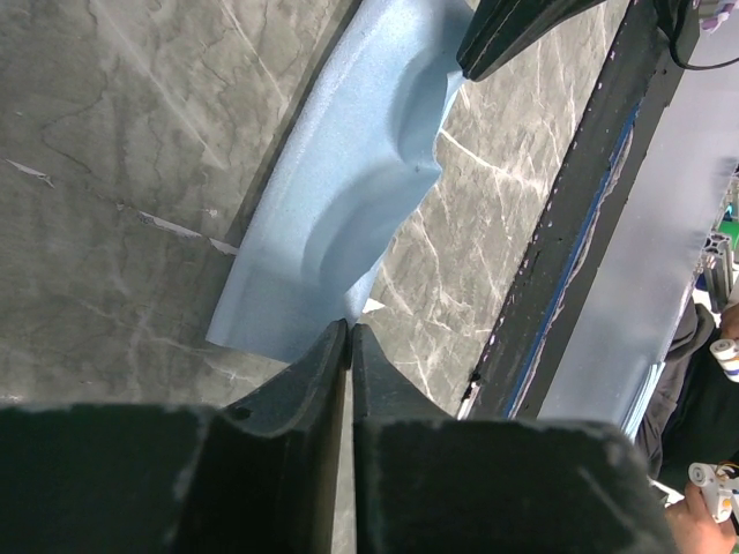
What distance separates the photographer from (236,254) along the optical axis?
0.144m

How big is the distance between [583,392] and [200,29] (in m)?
0.442

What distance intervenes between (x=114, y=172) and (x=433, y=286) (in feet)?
0.484

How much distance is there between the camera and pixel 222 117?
0.128 m

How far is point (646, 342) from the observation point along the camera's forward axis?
56.3cm

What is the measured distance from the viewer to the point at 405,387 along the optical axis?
0.092 m

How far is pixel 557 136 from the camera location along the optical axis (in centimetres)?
26.3

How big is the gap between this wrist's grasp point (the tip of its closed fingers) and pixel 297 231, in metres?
0.039

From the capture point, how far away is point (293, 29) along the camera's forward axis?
0.135 metres

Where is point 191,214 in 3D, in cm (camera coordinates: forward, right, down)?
(13.0, -5.1, -1.9)

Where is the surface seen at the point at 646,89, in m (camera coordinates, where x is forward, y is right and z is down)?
(0.324, 0.201, -0.138)

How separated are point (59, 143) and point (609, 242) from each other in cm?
37.0

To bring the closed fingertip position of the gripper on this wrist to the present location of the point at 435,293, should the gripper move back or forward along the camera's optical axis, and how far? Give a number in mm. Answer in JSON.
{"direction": "forward", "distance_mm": 75}

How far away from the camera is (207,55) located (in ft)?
0.397

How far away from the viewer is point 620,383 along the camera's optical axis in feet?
1.752

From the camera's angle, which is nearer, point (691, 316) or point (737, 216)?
point (737, 216)

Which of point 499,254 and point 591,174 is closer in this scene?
point 499,254

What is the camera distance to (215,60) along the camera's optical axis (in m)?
0.123

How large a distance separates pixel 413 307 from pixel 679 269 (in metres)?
0.532

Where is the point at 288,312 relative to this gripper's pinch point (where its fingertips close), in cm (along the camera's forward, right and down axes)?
(0.6, -2.1, -0.7)

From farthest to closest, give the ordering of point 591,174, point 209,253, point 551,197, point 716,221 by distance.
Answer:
point 716,221
point 591,174
point 551,197
point 209,253

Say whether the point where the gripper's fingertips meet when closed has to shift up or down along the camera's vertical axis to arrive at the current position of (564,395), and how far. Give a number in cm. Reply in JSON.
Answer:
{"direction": "down", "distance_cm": 8.3}

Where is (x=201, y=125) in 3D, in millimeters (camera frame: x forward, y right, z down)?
(125, -46, -43)

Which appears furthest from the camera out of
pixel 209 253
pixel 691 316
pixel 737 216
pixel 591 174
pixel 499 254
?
pixel 691 316

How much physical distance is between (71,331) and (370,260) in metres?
0.092

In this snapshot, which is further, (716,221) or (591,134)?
(716,221)

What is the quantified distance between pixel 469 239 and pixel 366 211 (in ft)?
0.275
